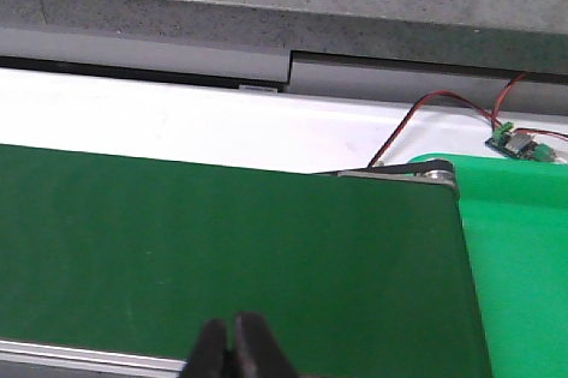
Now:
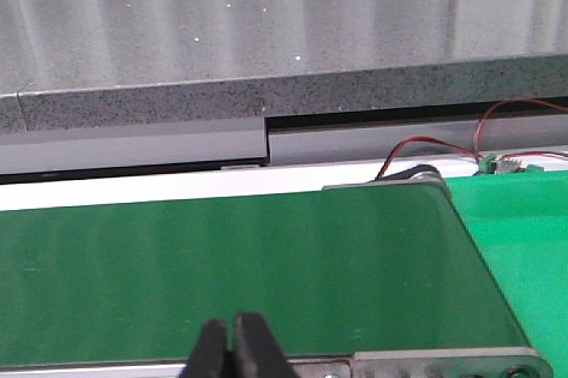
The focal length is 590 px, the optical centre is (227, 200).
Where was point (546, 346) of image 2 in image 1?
[507, 351]
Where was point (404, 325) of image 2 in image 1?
[391, 354]
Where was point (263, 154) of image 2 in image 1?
[283, 79]
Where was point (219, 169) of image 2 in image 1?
[237, 88]
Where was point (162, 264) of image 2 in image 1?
[181, 242]
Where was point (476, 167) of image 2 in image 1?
[489, 131]
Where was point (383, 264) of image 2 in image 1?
[383, 279]
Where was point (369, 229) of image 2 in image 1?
[376, 234]
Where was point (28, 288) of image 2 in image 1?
[55, 250]
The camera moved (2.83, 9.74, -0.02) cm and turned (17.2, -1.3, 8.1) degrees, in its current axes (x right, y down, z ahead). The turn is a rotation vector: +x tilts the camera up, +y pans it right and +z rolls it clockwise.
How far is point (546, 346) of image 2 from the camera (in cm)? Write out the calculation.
In image 1: (507, 351)
Lens distortion: small
Without the rotation = (507, 351) rotated by (-17.2, 1.3, -8.1) degrees = (595, 514)
Parallax in y = 514 - 346 = 168 px
Pixels from centre = 514 - 200 = 314 px
Depth = (focal length * move down - pixels from centre * move ahead) / parallax = (590 * 9.74 - 314 * (-0.02)) / 168 = (5746.6 - (-6.28)) / 168 = 5752.88 / 168 = 34.2 cm
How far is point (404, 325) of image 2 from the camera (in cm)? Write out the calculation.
In image 1: (391, 354)
Lens distortion: small
Without the rotation = (391, 354) rotated by (-17.2, 1.3, -8.1) degrees = (465, 536)
Parallax in y = 536 - 325 = 211 px
Pixels from centre = 536 - 200 = 336 px
Depth = (focal length * move down - pixels from centre * move ahead) / parallax = (590 * 9.74 - 336 * (-0.02)) / 211 = (5746.6 - (-6.72)) / 211 = 5753.32 / 211 = 27.3 cm
